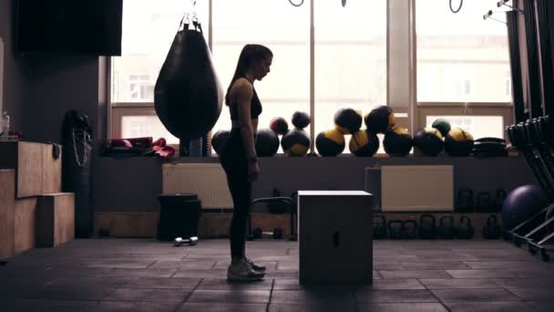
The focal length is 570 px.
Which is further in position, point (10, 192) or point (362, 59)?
point (362, 59)

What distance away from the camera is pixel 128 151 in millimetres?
6070

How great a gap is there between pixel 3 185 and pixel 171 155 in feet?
6.34

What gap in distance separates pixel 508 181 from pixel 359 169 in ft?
5.19

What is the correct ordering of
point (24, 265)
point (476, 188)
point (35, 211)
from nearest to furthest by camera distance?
1. point (24, 265)
2. point (35, 211)
3. point (476, 188)

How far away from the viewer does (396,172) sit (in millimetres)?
5926

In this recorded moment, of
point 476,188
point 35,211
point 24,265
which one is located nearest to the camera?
point 24,265

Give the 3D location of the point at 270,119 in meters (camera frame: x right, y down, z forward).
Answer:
(-0.08, -0.41, 6.44)

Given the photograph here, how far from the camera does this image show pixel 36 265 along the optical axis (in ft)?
13.4

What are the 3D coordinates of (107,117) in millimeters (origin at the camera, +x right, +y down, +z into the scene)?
(-1882, -431, 6391)

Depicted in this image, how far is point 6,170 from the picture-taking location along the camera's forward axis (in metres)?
4.55

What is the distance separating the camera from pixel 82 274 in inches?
149

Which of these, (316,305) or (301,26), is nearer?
(316,305)

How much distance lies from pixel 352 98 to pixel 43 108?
3.36 m

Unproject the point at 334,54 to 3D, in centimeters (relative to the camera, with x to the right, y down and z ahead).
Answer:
(65, -114, 643)

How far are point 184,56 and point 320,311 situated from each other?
61.9 inches

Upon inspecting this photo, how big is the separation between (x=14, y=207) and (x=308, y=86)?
10.8ft

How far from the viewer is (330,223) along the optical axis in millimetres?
3432

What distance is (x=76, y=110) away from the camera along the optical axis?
19.4 feet

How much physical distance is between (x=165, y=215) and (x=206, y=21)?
2.27m

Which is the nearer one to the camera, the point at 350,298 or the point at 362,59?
the point at 350,298

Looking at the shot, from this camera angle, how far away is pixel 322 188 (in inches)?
236

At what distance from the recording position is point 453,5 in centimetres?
650
